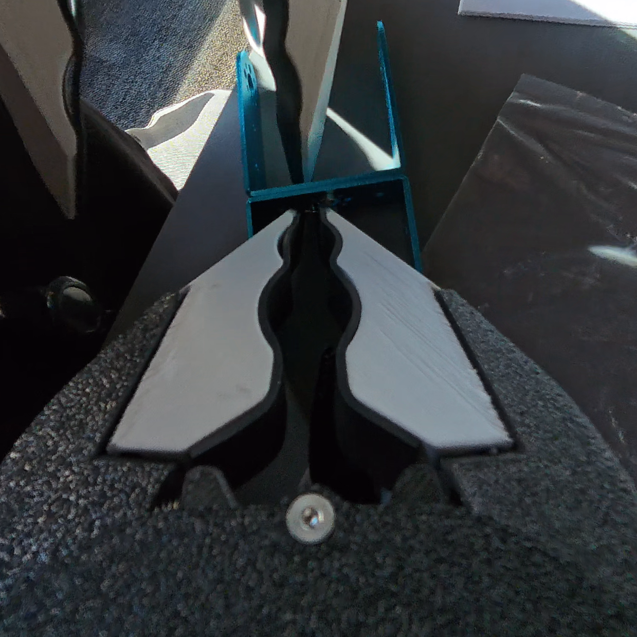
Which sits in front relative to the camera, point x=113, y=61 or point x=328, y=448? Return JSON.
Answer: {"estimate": "point x=328, y=448"}
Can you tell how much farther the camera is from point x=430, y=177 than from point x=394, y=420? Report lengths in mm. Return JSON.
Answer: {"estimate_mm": 84}
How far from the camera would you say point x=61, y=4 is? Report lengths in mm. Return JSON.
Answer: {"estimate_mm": 89}
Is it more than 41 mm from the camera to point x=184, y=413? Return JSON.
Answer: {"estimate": true}
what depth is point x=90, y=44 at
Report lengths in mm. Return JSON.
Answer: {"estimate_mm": 1022}
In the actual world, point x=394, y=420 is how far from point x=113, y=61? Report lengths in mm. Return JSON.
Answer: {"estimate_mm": 1306}
